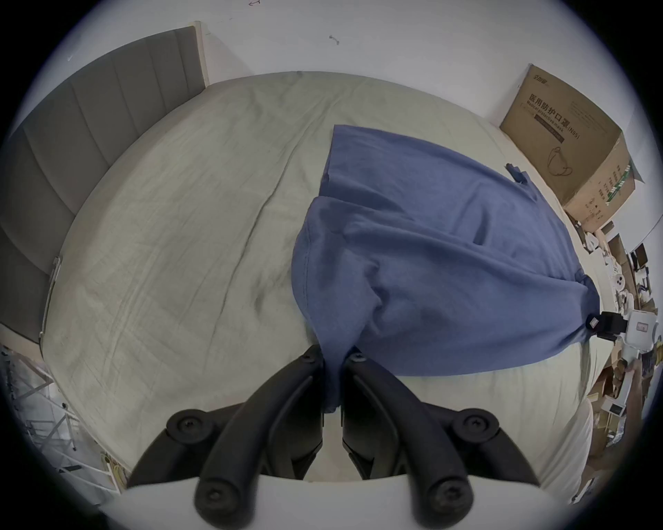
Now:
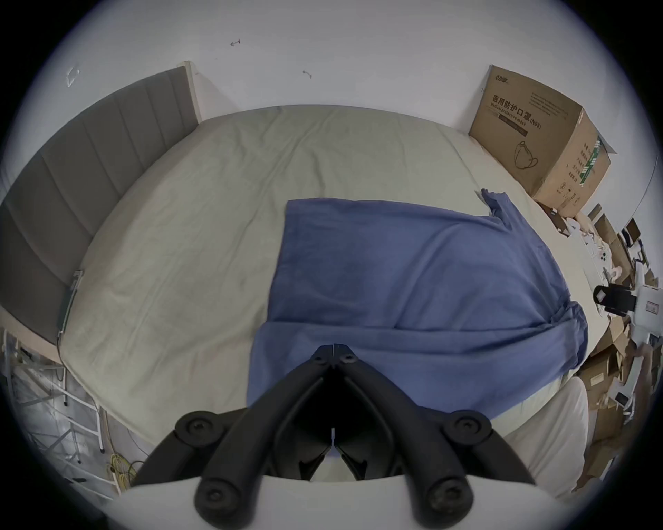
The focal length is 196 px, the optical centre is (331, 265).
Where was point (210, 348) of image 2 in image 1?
[213, 400]
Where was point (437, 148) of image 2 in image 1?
[478, 137]
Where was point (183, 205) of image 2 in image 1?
[175, 172]
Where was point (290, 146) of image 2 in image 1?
[319, 108]
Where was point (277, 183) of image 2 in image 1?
[306, 148]
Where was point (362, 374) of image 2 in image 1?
on the gripper
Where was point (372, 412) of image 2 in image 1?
on the gripper
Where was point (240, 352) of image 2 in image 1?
hidden
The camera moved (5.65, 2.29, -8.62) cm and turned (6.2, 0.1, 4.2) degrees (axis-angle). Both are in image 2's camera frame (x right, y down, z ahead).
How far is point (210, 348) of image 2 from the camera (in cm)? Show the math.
Match in image 1: (213, 400)
Lens distortion: too large to triangulate
Depth by eye: about 17.8 cm
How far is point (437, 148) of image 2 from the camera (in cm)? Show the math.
Match in image 1: (478, 137)
Lens distortion: too large to triangulate
Depth by eye: about 51.7 cm
